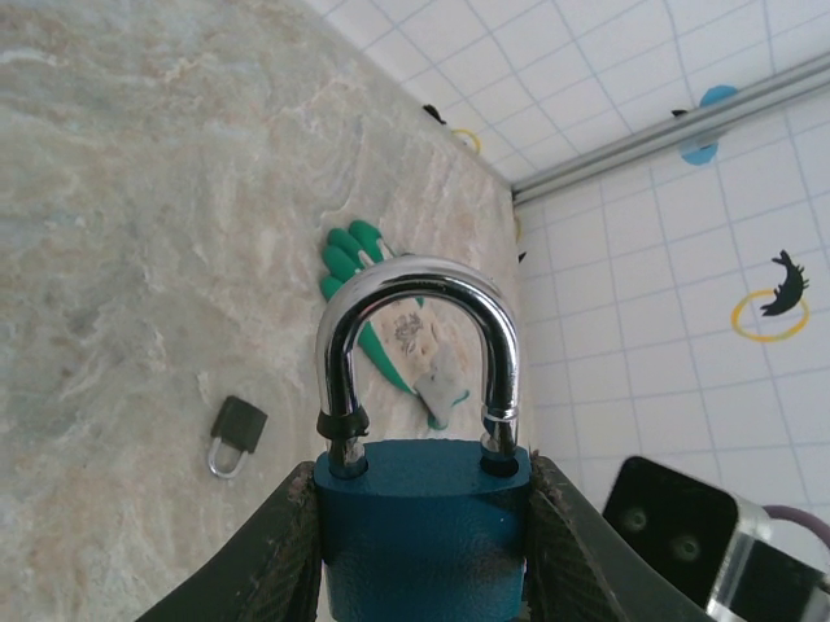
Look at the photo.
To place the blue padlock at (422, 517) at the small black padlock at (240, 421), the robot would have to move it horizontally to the left in the image.
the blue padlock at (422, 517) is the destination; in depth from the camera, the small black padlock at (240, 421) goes closer
